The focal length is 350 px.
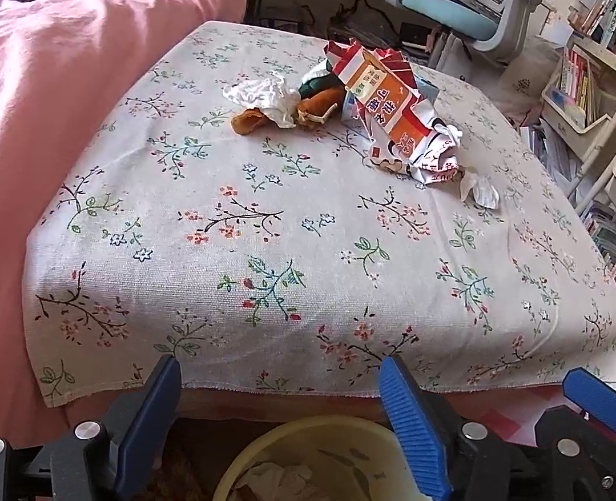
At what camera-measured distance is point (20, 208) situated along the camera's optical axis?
15.3cm

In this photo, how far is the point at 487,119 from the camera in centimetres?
45.3

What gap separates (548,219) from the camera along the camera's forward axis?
308 millimetres

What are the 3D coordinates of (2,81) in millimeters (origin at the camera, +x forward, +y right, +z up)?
(172, -232, 138)

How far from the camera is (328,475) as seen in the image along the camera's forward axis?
420mm

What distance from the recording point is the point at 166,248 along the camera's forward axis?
170 millimetres

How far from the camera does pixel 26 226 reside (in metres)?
0.154

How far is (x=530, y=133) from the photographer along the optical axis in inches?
37.11

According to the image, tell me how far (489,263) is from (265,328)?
168mm

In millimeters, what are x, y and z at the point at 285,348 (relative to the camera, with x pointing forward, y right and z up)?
(178, -11, -51)

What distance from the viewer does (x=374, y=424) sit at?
30.6 centimetres

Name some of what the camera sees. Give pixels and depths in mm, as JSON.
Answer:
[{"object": "orange snack bag", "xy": [386, 107], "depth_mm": 268}]

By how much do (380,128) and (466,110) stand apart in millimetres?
270

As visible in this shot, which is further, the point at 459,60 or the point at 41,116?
the point at 459,60

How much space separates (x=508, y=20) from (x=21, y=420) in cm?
109.9

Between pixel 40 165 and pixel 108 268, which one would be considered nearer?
pixel 108 268

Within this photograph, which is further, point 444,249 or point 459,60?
point 459,60

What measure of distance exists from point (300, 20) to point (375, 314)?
5.297 ft
